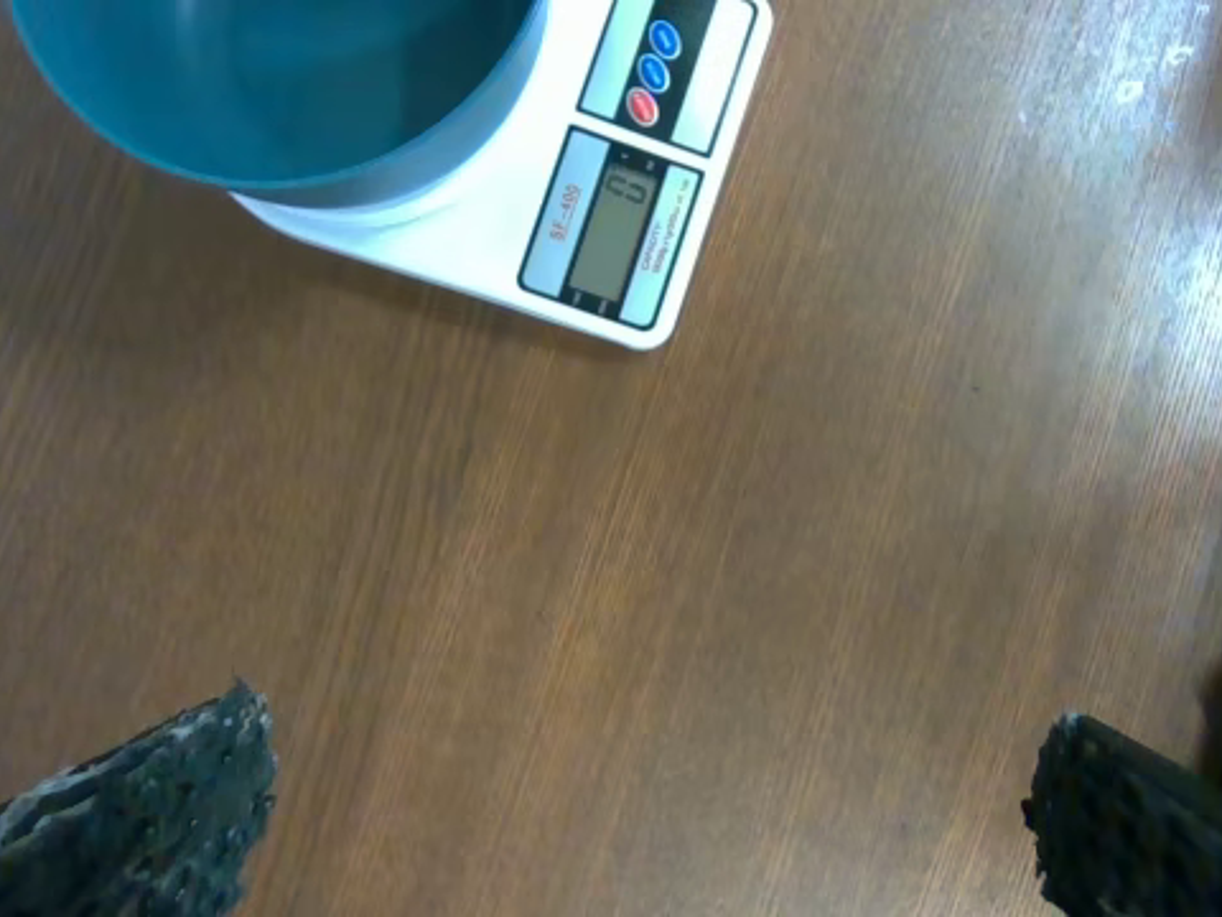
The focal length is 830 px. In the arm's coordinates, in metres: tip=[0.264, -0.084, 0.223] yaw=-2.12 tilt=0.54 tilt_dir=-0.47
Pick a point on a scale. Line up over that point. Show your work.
Scale: at (558, 225)
Spot straight below the gripper: (693, 593)
Offset right in the image ≈ -0.052 m
Offset up in the image ≈ 0.142 m
Image right, in the arm's axes = (cos(yaw), sin(yaw)) = (cos(-2.12), sin(-2.12)) = (-0.522, -0.853)
Image up, in the arm's axes = (-sin(yaw), cos(yaw)) = (0.853, -0.522)
Move = offset right × image right + offset up × image up = -0.052 × (-0.522, -0.853) + 0.142 × (0.853, -0.522) = (0.148, -0.030) m
Target = tip + move = (0.264, -0.084) + (0.148, -0.030) = (0.412, -0.114) m
Distance to move = √(0.148² + (-0.030)²) = 0.151 m
Already lined up (within 0.02 m)? 0.151 ≥ 0.02, so no
